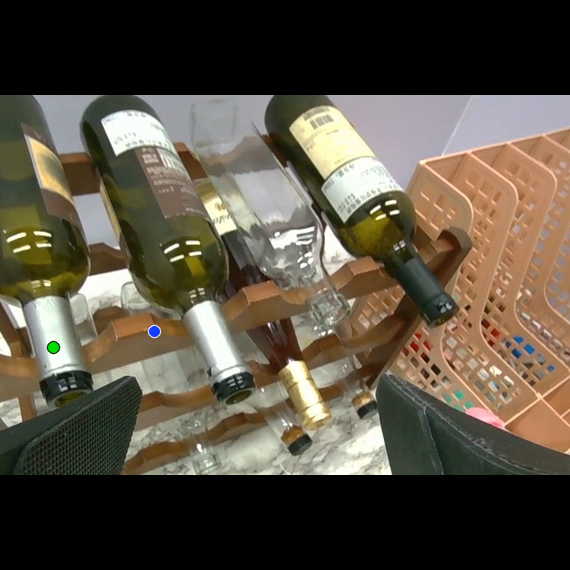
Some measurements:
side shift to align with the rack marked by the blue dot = 7.5 cm to the left
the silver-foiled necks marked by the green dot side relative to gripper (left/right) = Left
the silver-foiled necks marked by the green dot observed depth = 25.3 cm
